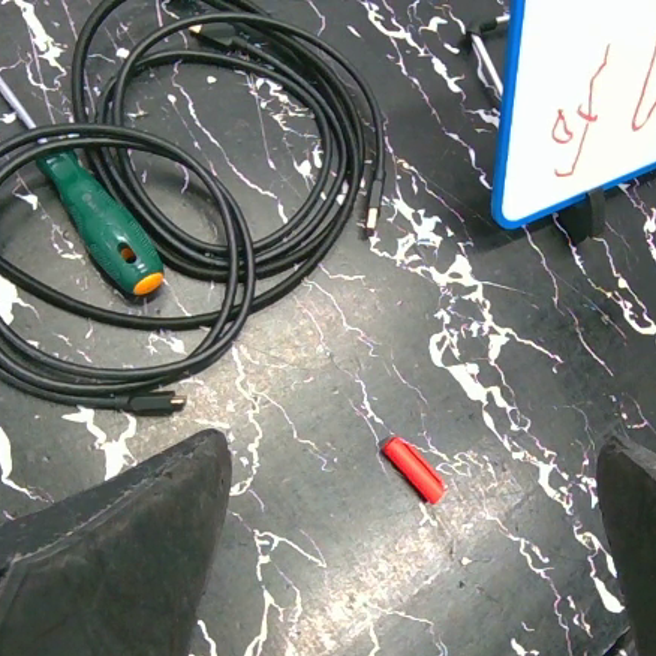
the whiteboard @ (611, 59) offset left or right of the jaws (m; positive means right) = 0.108
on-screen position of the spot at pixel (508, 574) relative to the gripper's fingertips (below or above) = below
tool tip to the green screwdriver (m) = 0.234
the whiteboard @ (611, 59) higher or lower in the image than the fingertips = higher
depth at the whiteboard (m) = 0.358
